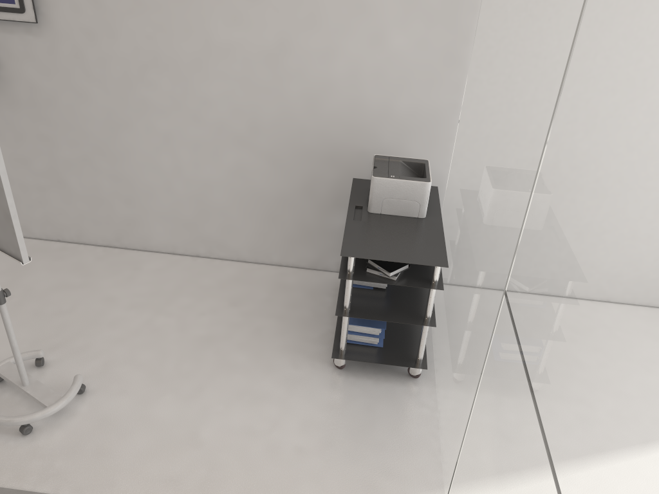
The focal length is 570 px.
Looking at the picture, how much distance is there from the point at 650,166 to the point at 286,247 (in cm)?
336

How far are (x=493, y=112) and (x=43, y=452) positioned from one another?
2.75 m

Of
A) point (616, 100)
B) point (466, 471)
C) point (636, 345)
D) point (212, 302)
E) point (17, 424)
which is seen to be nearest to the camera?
point (636, 345)

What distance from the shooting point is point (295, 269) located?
4376 mm

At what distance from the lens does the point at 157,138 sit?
3.96m

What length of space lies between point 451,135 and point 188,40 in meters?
1.79

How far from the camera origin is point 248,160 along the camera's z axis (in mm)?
3977

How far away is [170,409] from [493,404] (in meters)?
1.85

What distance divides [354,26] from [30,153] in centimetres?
250

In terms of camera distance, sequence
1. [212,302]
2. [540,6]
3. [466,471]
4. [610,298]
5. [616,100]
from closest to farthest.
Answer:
[610,298]
[616,100]
[540,6]
[466,471]
[212,302]

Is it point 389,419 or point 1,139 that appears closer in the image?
point 389,419

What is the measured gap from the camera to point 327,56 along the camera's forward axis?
3.55m

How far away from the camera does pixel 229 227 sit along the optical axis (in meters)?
4.28

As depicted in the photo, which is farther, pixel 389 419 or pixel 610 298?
pixel 389 419

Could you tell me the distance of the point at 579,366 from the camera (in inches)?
52.4

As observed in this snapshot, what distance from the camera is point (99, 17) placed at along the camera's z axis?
11.7 ft

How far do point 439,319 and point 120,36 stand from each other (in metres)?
2.69

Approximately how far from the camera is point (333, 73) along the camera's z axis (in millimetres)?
3600

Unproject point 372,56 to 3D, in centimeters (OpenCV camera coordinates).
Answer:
(26, -118, 352)

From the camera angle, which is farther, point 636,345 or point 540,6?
point 540,6

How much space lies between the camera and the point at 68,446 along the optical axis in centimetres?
290

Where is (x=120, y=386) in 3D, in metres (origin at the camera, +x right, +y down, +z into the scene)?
(-1.19, 0.80, 3.26)

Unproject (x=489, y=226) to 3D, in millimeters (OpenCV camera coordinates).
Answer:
(685, -90, 2443)
